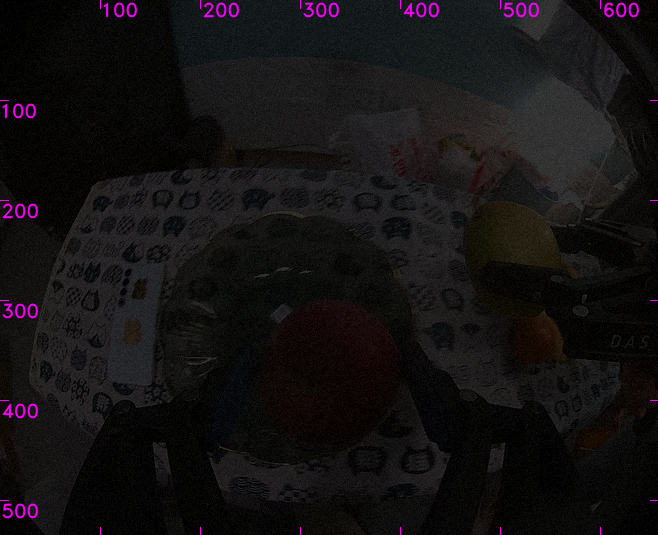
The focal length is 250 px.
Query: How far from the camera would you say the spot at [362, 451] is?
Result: 20.1 cm.
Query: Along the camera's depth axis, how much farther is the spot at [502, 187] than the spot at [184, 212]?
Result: 43.4 cm.
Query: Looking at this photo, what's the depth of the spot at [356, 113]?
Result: 71.4 cm.
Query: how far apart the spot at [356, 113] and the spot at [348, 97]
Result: 6.8 cm.
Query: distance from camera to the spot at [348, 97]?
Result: 66.0 cm.
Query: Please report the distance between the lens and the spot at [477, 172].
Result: 62.4 cm.
